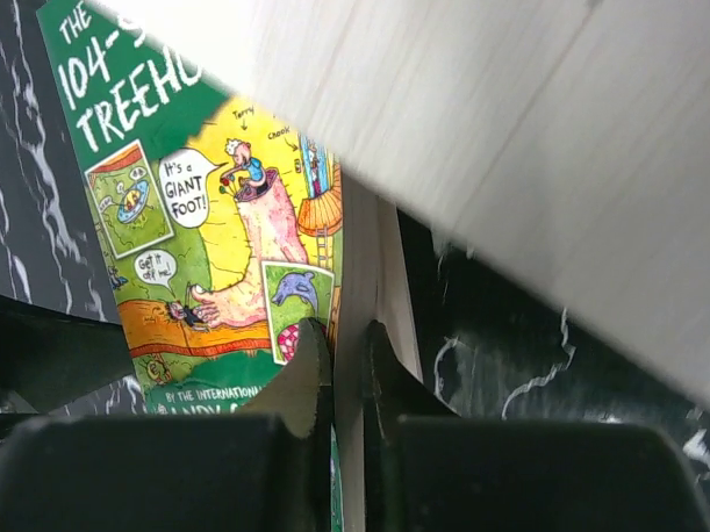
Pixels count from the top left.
Out of the surface at x=101, y=24 and the surface at x=131, y=292, which one is the farther away? Reply in plain English.
Answer:
The surface at x=131, y=292 is the more distant one.
Distance of the surface at x=278, y=55 from the lens? (in m) No need to be exact. Reply in plain English.
Answer:
0.09 metres from the camera.
Would you say the surface at x=112, y=214 sits under 0.35 metres away from the camera?
Answer:
Yes.
distance camera the surface at x=428, y=333
(in m) No need to be exact. Reply in plain English.
Answer:
It's about 0.16 metres away.
Give me the range from the camera to the surface at x=463, y=387. (in m) No need to be exact. Reply in plain English.
Answer:
Approximately 0.16 metres.
How far into the scene is the surface at x=162, y=379, counting from the camera? (in m) No need to be exact. Reply in plain English.
Answer:
It's 0.19 metres away.
